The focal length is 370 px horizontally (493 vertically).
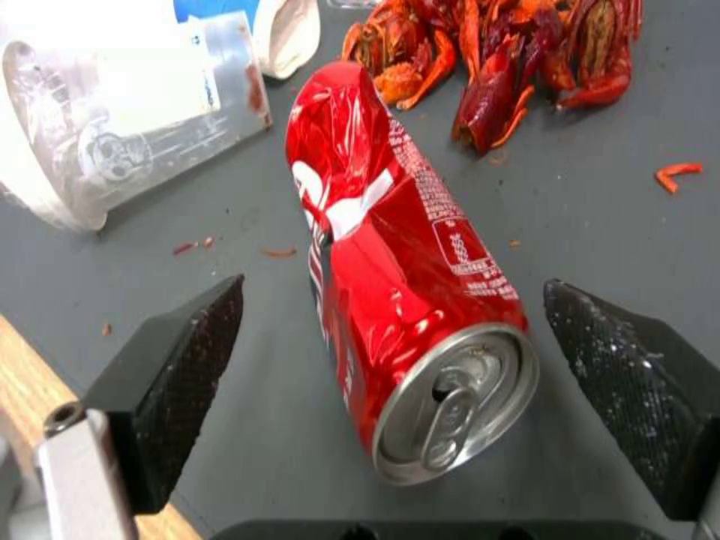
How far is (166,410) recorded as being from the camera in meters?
0.080

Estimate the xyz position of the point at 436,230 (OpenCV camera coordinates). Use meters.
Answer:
(0.026, -0.010, 0.127)

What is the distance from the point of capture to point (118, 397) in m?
0.075

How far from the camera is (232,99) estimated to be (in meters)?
0.242

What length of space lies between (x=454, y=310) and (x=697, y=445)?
0.178 ft

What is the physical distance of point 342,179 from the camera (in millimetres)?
157

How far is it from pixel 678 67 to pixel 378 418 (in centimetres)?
22.9

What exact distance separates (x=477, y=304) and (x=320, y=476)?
0.081 meters

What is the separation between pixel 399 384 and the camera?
0.336 feet

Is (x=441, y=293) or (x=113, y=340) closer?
(x=441, y=293)

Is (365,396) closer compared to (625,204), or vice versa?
(365,396)

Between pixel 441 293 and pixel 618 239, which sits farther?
pixel 618 239

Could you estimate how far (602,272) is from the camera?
0.154 meters

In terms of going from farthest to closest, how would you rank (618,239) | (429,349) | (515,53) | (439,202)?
(515,53) > (618,239) > (439,202) > (429,349)

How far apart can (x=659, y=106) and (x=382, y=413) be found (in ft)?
0.652

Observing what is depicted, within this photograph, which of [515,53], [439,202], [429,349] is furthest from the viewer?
[515,53]

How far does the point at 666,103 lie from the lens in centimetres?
19.2

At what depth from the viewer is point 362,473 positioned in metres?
0.139

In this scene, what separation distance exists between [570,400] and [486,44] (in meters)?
0.161

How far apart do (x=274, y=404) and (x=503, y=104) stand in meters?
0.170

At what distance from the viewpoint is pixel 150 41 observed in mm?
225

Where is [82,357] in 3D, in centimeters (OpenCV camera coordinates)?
(-16.2, 3.8, 20.9)

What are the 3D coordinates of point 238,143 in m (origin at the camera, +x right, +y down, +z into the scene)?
(-0.096, -0.074, 0.282)
